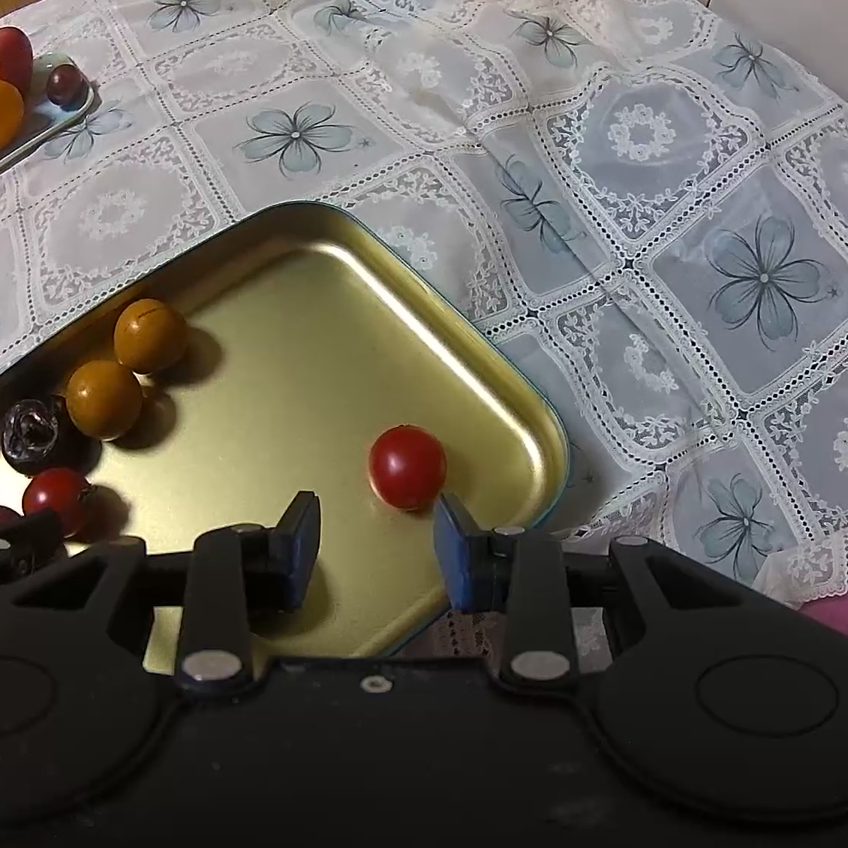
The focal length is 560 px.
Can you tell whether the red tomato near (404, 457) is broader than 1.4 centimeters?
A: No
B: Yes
B
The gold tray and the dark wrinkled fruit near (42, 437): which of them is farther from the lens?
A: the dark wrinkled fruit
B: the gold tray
B
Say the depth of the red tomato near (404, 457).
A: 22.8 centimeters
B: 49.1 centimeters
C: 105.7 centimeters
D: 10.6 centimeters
A
